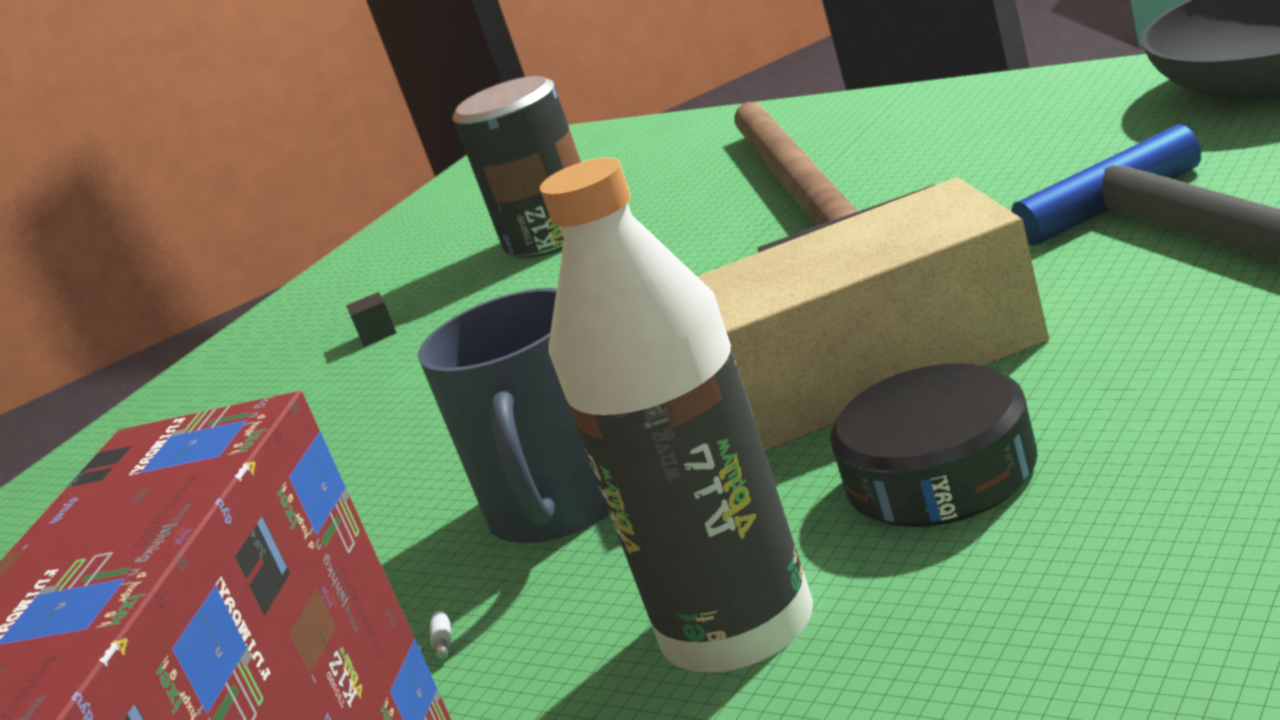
Say which is nearer to the lens: the mug at (513, 417) or the hammer at (1153, 198).
Answer:
The mug
How far is the mug at (513, 417) from the surface at (746, 330)? Answer in mm.
Answer:
119 mm
What's the distance from my viewpoint to the surface at (807, 179)? Answer in mm.
Answer:
1008 mm
